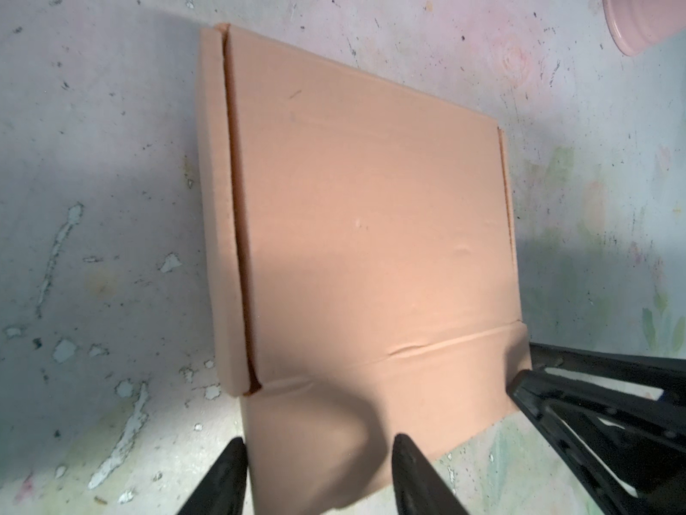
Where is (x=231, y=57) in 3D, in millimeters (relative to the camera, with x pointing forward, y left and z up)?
(90, 34, 56)

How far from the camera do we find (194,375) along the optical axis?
4.81 inches

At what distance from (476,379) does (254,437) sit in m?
0.100

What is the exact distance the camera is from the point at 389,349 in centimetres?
10.5

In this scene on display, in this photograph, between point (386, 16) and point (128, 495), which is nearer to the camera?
point (128, 495)

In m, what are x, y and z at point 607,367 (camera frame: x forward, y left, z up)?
(0.147, -0.126, -0.050)

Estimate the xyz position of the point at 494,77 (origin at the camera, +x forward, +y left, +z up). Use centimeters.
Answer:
(24.1, -11.3, 12.6)

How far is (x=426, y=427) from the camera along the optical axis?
0.365 feet

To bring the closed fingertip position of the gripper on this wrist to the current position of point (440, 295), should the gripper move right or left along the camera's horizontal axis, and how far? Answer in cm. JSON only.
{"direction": "right", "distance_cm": 4.9}

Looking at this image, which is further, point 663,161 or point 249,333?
point 663,161

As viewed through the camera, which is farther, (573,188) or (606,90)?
(606,90)

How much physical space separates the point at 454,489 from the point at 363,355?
0.167 meters

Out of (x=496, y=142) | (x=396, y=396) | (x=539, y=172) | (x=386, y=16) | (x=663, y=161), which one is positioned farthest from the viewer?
(x=663, y=161)

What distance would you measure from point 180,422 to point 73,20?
159 mm

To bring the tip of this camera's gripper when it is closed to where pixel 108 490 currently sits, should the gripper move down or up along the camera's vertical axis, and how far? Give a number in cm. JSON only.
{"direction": "down", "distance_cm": 3.1}

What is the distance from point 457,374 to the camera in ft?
0.407

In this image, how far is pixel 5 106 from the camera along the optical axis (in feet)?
0.328

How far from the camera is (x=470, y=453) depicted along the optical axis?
205 mm

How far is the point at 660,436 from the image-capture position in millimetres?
112

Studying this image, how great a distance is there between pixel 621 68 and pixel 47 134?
482 mm

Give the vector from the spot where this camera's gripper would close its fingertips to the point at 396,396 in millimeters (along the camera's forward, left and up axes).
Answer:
(15, -28, 10)

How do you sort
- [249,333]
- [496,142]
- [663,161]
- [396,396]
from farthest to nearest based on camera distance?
[663,161] > [496,142] > [396,396] > [249,333]

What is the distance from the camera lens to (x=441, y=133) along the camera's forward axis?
0.138 m

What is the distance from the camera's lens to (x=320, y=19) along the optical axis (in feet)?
0.552

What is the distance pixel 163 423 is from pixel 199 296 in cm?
5.3

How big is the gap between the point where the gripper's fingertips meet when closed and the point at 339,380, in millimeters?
22
